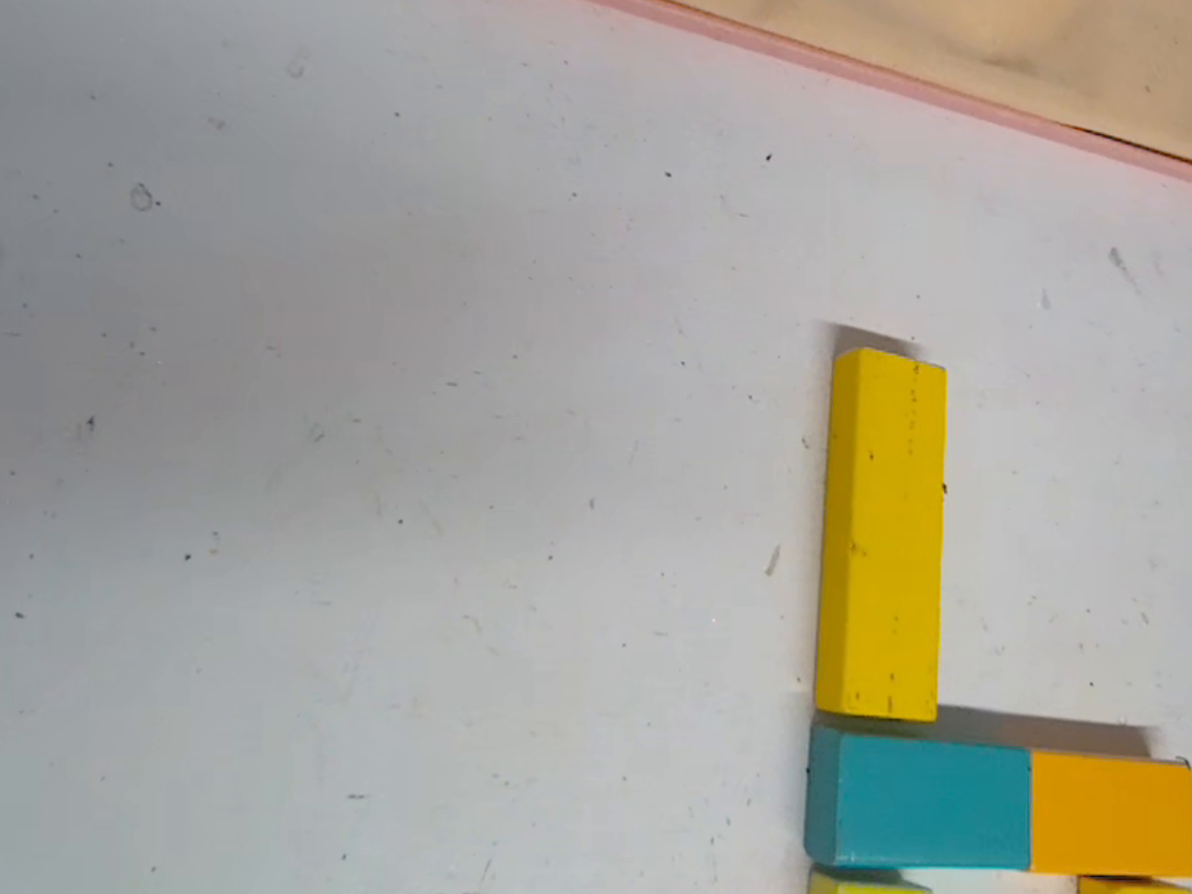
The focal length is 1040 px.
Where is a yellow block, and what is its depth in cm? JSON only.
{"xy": [890, 394], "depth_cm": 28.2}
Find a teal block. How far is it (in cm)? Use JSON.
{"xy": [901, 799], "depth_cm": 25.8}
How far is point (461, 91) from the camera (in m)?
0.261
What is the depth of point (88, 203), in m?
0.220
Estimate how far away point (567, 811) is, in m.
0.237
